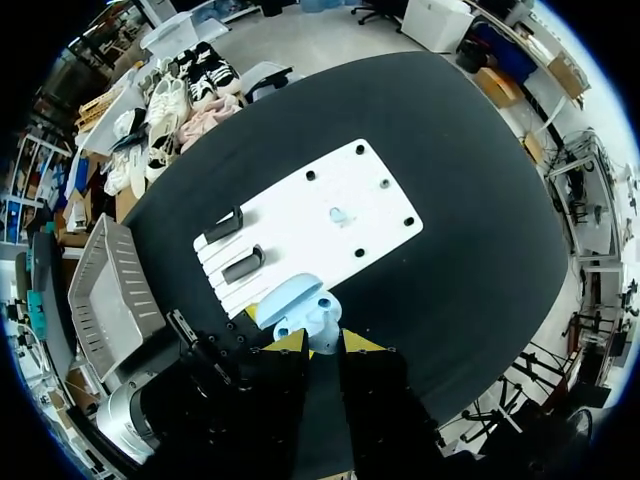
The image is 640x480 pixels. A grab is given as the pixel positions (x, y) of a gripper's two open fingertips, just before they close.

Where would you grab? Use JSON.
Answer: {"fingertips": [[241, 252], [257, 279]]}

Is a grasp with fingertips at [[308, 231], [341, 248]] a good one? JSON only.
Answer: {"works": false, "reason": "misses"}

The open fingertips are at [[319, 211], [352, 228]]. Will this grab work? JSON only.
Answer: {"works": true}

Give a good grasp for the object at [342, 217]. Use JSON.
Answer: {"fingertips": [[321, 216], [351, 221]]}

